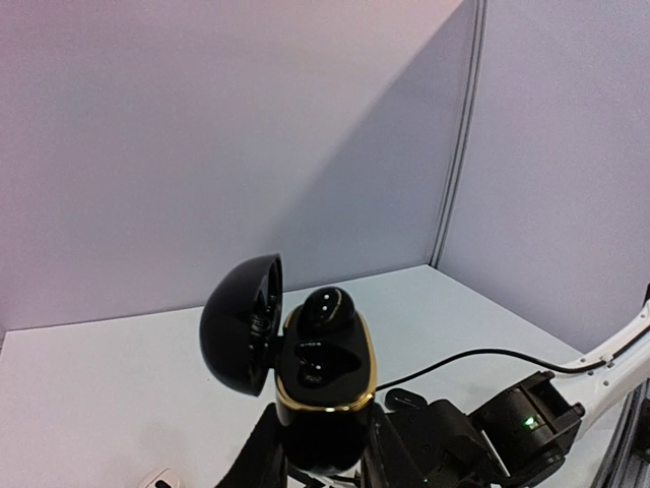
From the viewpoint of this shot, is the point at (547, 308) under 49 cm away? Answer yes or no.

No.

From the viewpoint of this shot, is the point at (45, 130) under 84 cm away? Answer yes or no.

Yes.

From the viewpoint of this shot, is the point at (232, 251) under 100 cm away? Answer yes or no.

Yes.

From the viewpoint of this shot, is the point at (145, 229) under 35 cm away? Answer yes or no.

No.

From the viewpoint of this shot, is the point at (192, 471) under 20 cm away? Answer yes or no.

No.

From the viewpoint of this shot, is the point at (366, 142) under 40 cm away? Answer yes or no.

No.

